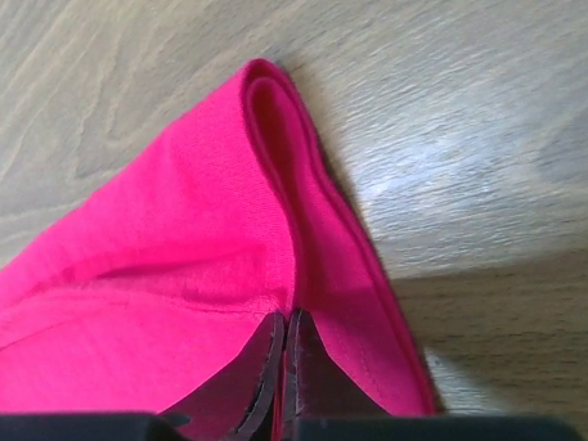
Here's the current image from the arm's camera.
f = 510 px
[request] Which is the more faraway one, the spot at 26,360 or the spot at 138,354?
[reply] The spot at 26,360
[request] In this photo, does the spot at 292,104 lie less than 87 millimeters from the point the shot was taken from? Reply YES or NO.
[reply] NO
[request] In this image, which is closer: the spot at 45,190 or the spot at 521,352?
[reply] The spot at 521,352
[request] depth of the spot at 153,390
[reply] 241 millimeters
[request] distance camera the spot at 129,71
[reply] 198 millimeters
[request] Estimate, in the real 3D scene, the distance from the spot at 129,71 to the spot at 26,360.
[reply] 246 millimeters
